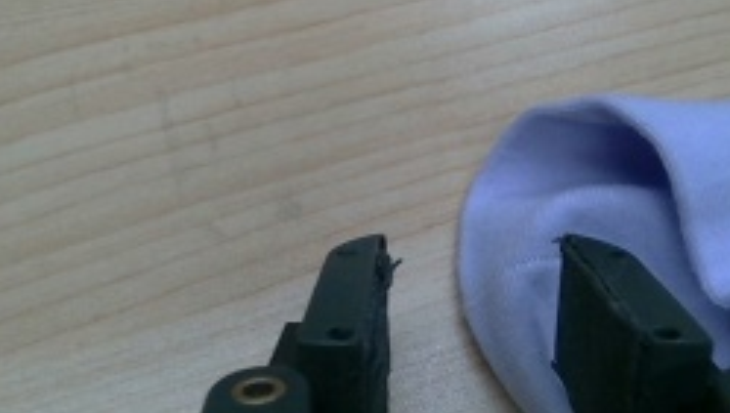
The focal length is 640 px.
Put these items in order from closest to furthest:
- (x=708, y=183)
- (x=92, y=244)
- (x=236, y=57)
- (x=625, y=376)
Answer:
(x=625, y=376)
(x=708, y=183)
(x=92, y=244)
(x=236, y=57)

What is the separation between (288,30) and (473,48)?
46 mm

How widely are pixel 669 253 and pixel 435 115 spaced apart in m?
0.063

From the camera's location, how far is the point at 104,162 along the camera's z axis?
143 millimetres

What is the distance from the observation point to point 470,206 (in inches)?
5.23

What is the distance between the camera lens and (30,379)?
11.9 cm

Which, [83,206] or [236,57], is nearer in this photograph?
[83,206]

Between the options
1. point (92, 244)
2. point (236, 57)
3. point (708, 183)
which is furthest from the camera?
point (236, 57)

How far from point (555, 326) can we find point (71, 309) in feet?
0.300

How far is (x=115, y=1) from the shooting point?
16.8cm

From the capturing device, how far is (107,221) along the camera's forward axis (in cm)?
13.6

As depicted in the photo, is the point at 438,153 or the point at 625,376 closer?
the point at 625,376

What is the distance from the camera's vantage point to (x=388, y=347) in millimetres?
118

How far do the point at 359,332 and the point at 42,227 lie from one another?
89 millimetres

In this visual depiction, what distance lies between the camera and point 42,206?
0.138 m

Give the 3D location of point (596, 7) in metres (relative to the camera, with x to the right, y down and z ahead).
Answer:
(0.062, -0.053, 0.168)

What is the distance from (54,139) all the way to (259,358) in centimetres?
7.0

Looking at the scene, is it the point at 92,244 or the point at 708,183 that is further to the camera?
the point at 92,244

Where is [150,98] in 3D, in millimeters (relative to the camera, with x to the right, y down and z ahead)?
(-49, -25, 152)

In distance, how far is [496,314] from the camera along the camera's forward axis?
0.105 m

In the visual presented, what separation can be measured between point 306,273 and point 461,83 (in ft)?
0.201

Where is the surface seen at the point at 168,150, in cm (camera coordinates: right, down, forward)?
(-4.3, -1.2, 14.5)

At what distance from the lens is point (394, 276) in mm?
129
